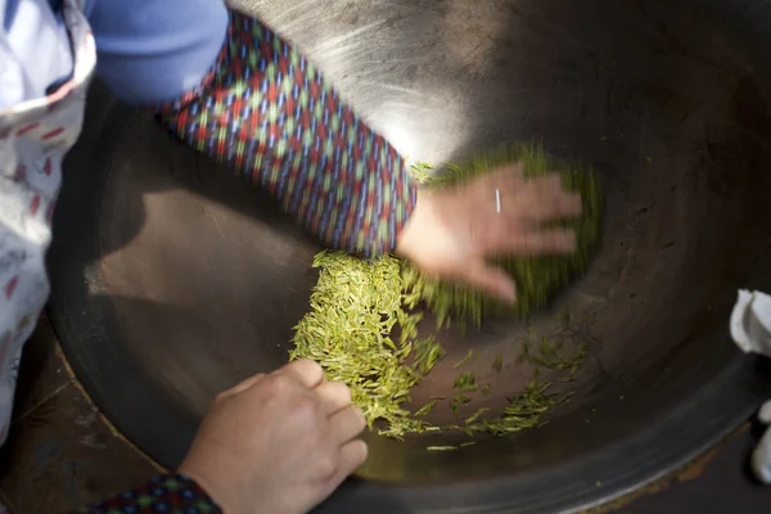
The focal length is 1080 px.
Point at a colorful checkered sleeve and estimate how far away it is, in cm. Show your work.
Location: (297, 140)
Edge pixels: (215, 68), (400, 230)
Span in pixels = √((400 - 215)² + (230 - 68)²) = 246 px
True span ≈ 22.0 cm
Distance = focal length · true span / span in pixels = 1080 · 22.0 / 246 = 96.6 cm
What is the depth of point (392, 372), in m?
1.01
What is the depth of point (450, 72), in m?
1.11
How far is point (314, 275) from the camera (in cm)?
108.5
